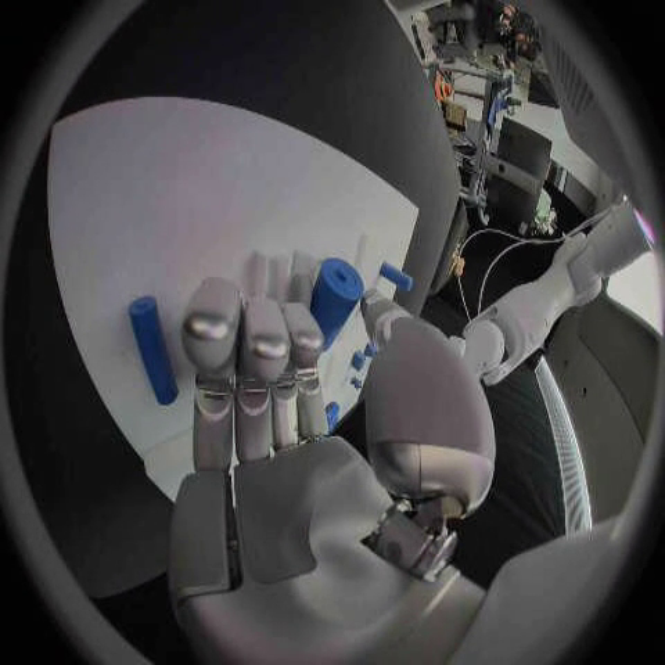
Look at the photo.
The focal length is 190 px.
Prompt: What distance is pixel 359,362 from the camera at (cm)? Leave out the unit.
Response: 27.3

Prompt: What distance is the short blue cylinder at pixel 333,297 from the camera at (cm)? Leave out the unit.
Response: 12.5

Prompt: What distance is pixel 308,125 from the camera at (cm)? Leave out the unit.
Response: 9.1

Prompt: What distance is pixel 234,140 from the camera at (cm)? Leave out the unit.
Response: 6.7

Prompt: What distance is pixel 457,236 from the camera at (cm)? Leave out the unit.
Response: 121.5

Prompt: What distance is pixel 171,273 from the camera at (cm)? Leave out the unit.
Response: 7.3

